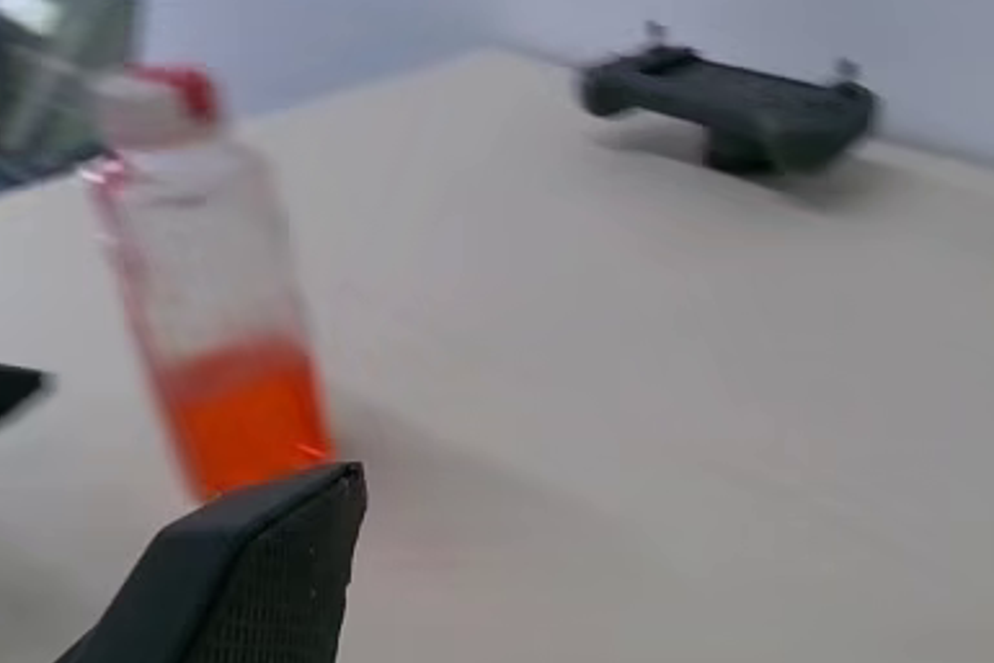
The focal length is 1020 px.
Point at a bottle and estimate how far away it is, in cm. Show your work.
Location: (187, 202)
Endpoints: (124, 296), (290, 248)
Size in pixels = √((290 - 124)² + (296 - 248)²) = 173 px
Physical size ≈ 5.9 cm
Distance from the camera = focal length × physical size / size in pixels = 1020 × 5.9 / 173 = 34.8 cm
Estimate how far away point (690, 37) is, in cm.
80.0
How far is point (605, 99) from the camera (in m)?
0.697
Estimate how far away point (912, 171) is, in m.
0.676
